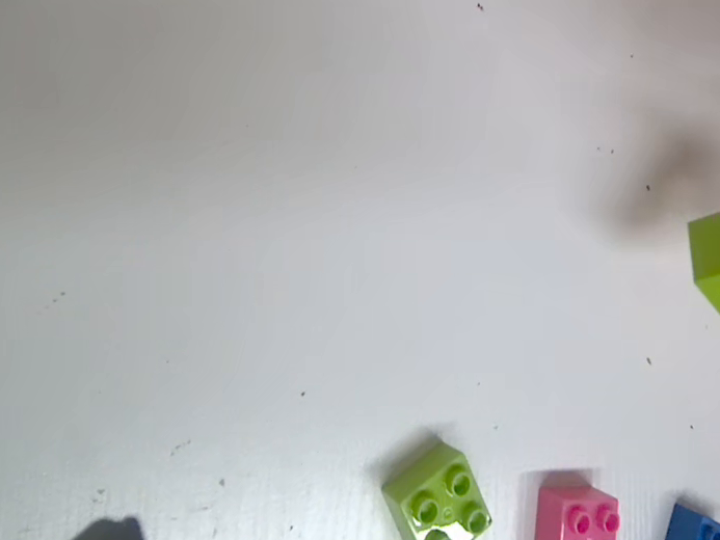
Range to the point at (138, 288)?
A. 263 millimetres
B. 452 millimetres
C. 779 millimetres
A.
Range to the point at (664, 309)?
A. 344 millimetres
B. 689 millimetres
A.
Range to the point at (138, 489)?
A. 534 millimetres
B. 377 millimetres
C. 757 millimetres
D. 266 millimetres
D.
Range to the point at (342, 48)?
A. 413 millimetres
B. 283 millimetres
B.
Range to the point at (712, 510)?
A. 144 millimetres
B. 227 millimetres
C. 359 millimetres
C.
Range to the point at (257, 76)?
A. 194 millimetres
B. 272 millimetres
B.
